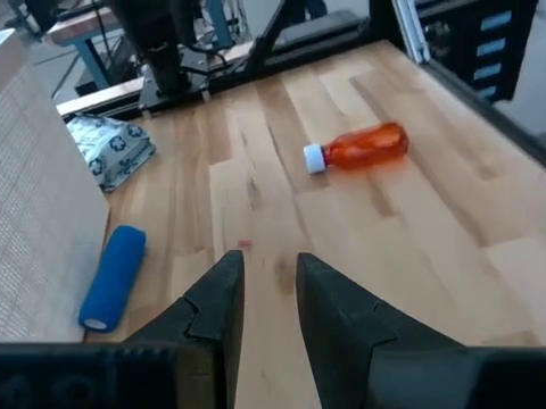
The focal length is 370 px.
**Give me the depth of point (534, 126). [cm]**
About 173.3 cm.

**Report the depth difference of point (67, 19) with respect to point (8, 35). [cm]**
About 120.2 cm.

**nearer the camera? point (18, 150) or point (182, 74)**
Point (18, 150).

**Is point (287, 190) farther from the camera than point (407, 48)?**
Nope.

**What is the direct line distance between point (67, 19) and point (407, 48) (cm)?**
About 154.9 cm.

